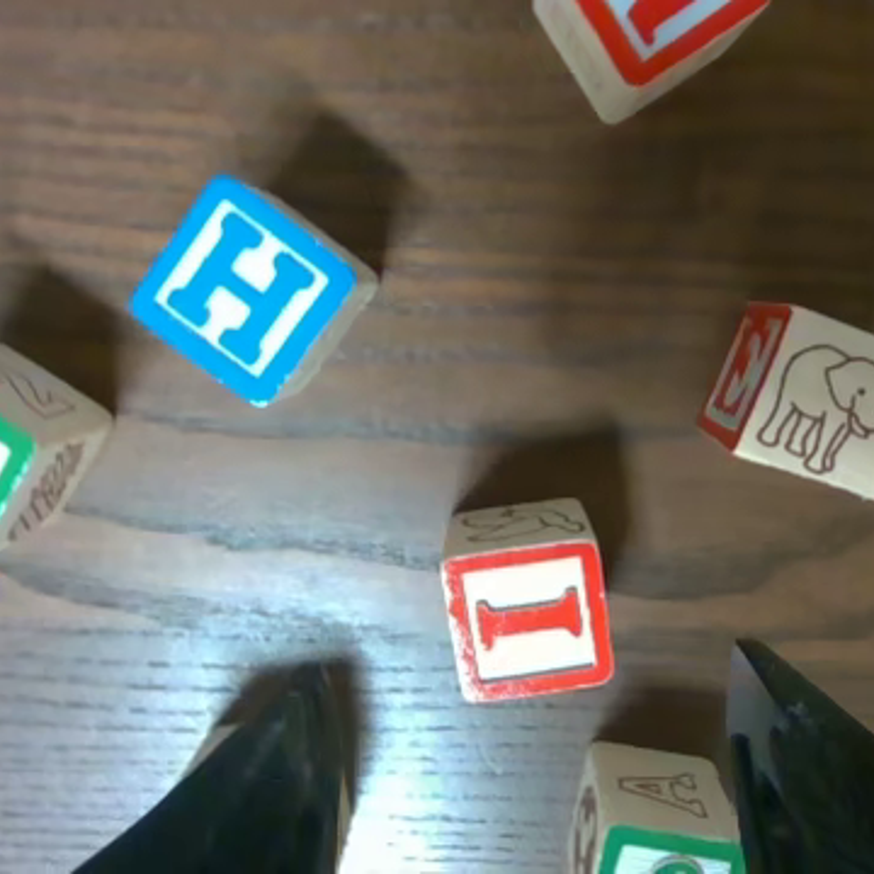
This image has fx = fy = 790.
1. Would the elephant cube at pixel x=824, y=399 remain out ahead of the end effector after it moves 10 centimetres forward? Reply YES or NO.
NO.
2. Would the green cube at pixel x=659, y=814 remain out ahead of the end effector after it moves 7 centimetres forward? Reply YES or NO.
NO.
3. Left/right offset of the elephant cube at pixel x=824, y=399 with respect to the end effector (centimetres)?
Right 5.7 centimetres.
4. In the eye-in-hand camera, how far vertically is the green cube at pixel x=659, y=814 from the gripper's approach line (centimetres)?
Down 6.9 centimetres.
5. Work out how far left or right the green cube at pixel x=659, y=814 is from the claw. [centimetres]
Right 3.1 centimetres.
